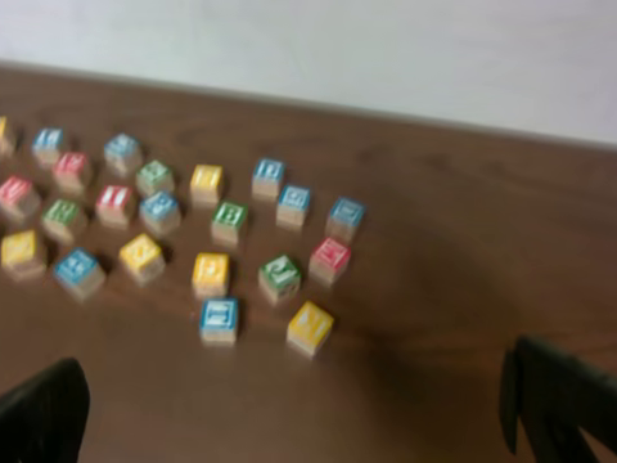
Q: left or right: which way must the wooden cube seen at (142, 256) shift to be centred horizontally in the frame?
A: Right
Q: Relative position in the image: is the wooden cube seen at (142, 256) right or left of the wooden block seen at (330, 255)?
A: Left
Q: If we drive the gripper forward 20 inches, do the fingertips stop short of the point where they'd be even with the wooden block seen at (330, 255)?
A: No
